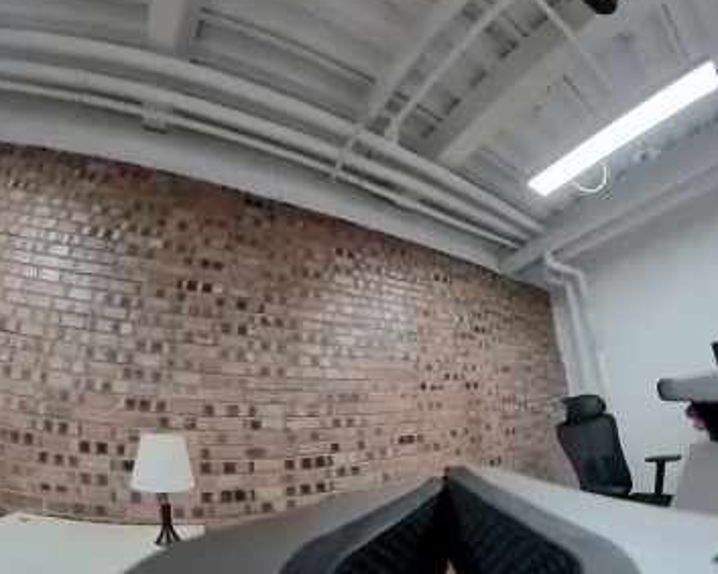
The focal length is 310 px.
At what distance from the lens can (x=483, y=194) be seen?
6.079 feet

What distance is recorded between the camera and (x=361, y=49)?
4.745 feet

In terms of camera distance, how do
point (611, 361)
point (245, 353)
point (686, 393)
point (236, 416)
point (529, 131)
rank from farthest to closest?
point (611, 361) > point (529, 131) > point (245, 353) > point (236, 416) > point (686, 393)

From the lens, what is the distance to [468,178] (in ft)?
7.313

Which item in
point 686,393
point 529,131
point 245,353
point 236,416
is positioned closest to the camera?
point 686,393

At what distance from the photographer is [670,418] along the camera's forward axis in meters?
1.417

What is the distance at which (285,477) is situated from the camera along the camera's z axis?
3.903ft

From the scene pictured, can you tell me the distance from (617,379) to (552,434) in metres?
0.750

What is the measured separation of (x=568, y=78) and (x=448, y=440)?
2.303 meters

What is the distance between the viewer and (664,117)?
902 mm

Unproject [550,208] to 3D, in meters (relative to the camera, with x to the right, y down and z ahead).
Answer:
(1.726, -0.776, 2.441)

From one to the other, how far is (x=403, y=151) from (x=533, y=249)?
1359 mm

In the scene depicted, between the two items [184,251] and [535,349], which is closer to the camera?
[184,251]

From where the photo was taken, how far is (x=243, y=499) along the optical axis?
1.083m

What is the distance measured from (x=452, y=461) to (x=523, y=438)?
28.27 inches

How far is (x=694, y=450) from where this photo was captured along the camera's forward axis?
2.474 feet

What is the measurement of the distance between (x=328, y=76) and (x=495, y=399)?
2285mm

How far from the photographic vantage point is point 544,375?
219.7 cm

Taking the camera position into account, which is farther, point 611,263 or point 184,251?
point 611,263

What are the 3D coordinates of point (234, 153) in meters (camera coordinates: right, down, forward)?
(-0.728, -0.762, 1.715)

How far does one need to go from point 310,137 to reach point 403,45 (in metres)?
0.687

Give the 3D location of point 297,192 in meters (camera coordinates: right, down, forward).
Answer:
(-0.367, -0.555, 1.812)

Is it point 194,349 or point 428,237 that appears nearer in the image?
point 194,349
